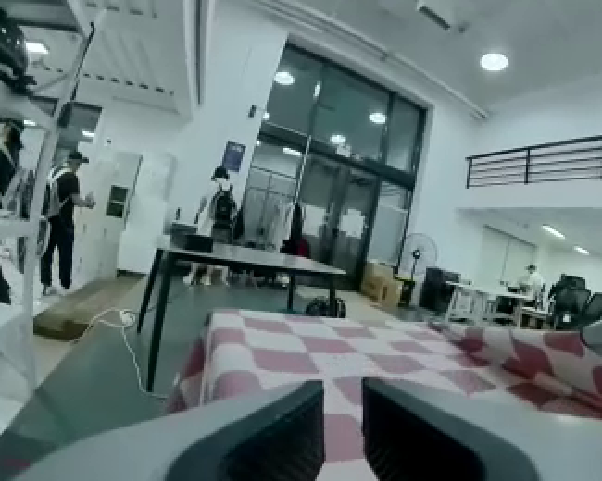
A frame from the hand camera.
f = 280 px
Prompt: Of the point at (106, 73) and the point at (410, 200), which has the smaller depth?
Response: point at (106, 73)

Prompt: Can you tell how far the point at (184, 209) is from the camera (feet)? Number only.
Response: 13.5

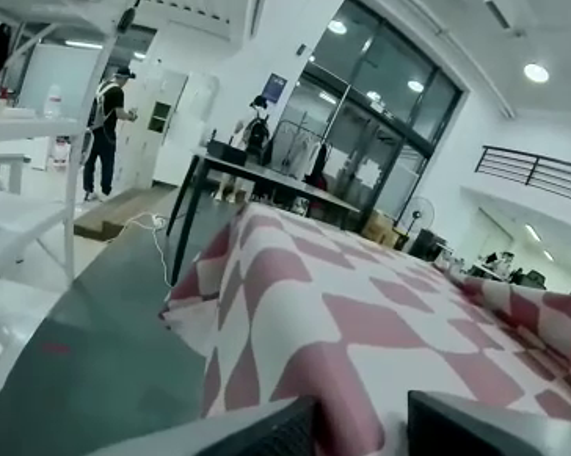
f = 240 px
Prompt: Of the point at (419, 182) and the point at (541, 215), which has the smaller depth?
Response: point at (541, 215)

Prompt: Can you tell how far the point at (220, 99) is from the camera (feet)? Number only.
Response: 12.7

